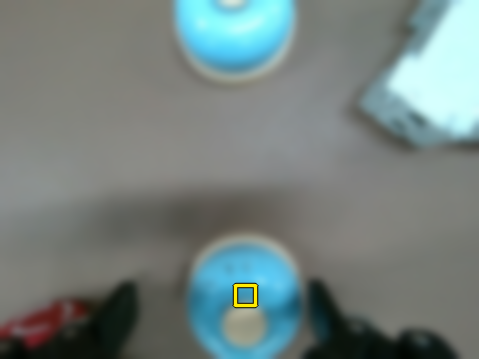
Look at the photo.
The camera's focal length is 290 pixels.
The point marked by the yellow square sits three centimetres from the gripper's fingertips.
